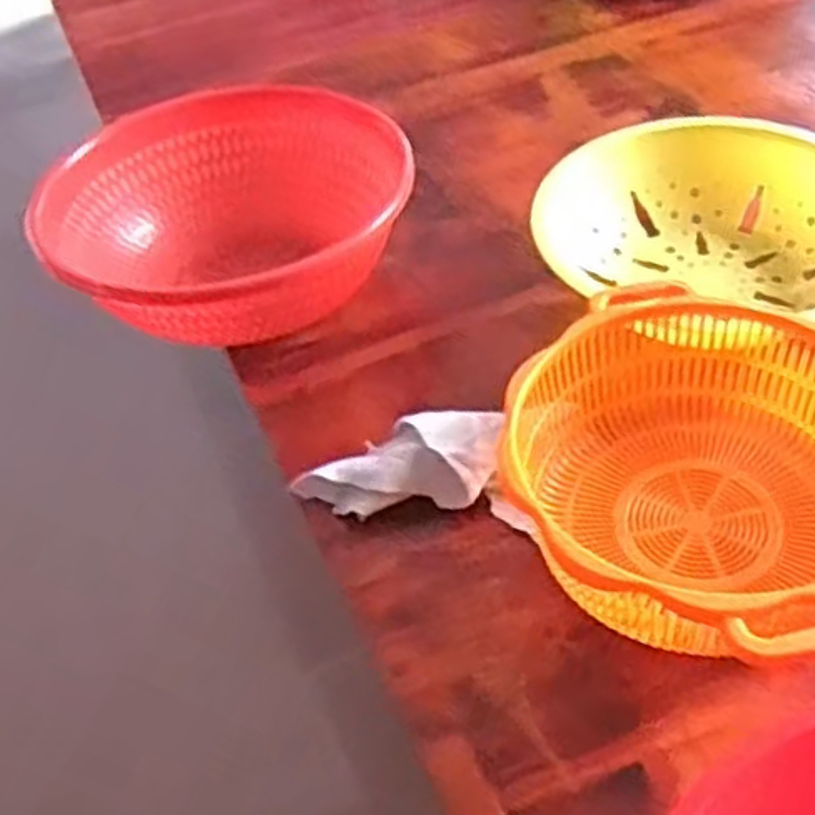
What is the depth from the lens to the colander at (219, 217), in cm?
77.2
